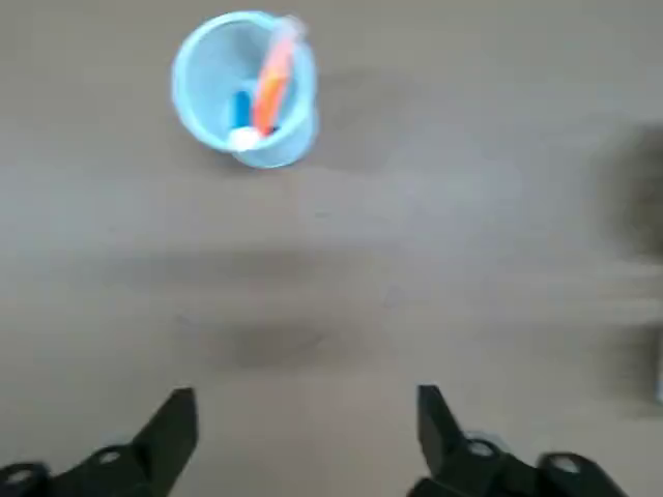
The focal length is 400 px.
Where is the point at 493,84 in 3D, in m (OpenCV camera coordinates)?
(0.139, -0.143, 0.343)

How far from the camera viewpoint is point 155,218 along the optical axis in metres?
0.368

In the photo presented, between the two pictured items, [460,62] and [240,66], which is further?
[460,62]

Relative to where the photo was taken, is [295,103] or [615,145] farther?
[615,145]

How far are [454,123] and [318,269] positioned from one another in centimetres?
17.5

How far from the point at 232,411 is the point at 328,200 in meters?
0.218

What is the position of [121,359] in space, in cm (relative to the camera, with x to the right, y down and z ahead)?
(-20.1, 10.4, 37.9)

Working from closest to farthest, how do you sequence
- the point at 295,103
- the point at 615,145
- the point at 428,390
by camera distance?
the point at 428,390
the point at 295,103
the point at 615,145

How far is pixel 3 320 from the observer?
1.256 ft

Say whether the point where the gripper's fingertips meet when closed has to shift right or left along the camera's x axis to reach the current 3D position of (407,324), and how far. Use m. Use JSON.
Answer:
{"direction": "right", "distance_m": 0.076}

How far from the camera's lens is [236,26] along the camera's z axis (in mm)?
261

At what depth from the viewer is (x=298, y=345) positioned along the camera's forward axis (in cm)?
36.9

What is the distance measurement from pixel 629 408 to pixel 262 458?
0.337 m

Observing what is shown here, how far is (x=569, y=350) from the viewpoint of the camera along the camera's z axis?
35.5 cm

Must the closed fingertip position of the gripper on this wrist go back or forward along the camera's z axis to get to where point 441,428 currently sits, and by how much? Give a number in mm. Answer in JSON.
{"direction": "back", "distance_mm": 45}

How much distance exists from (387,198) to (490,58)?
148 millimetres

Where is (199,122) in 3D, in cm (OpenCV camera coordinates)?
(-9.2, -8.8, 27.5)

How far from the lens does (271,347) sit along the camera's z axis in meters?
0.370

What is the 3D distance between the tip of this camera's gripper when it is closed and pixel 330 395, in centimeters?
22.9

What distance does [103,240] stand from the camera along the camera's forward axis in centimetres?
37.2

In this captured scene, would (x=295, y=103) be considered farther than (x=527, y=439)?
No

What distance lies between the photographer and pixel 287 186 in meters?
0.360

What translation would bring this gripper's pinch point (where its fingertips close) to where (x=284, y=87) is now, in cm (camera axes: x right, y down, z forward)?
(-2.3, -16.1, 10.6)

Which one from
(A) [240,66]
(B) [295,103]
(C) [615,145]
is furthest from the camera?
(C) [615,145]

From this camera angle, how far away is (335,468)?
1.230ft

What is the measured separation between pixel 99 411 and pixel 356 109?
374 mm

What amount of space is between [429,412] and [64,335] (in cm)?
38.8
